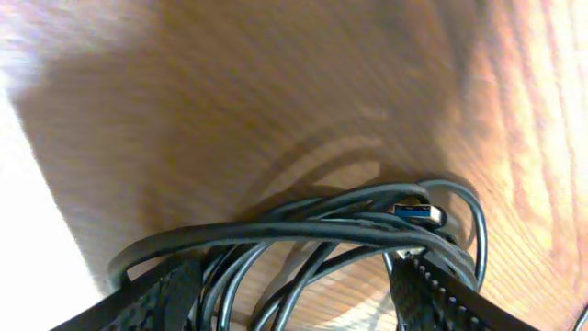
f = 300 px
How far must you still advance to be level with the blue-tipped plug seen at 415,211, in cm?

3 cm

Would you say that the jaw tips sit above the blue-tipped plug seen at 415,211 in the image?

no

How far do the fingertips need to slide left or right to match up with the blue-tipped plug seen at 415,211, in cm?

5 cm to the right

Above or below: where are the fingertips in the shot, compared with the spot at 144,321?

above

